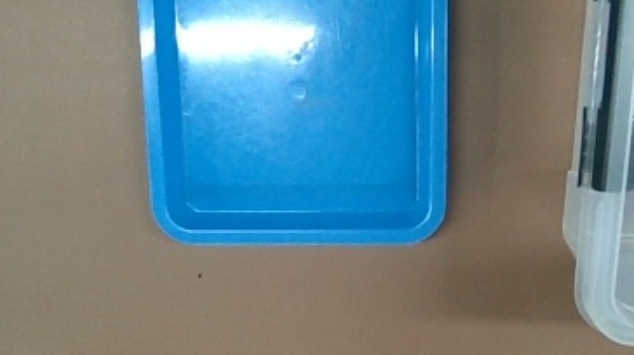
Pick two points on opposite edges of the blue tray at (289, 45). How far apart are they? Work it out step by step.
Actual size ≈ 26.1 cm
Edge pixels: (141, 45), (445, 45)
Size in the image = 445 - 141 = 304 px
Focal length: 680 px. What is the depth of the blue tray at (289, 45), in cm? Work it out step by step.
Distance = focal length · actual size / size in the image = 680 · 26.1 / 304 = 58.4 cm
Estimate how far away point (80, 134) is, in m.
0.62
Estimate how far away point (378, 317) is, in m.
0.65
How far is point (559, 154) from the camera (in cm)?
61.7
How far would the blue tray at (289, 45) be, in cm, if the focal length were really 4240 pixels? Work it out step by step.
Distance = focal length · actual size / size in the image = 4240 · 26.1 / 304 = 364.0 cm
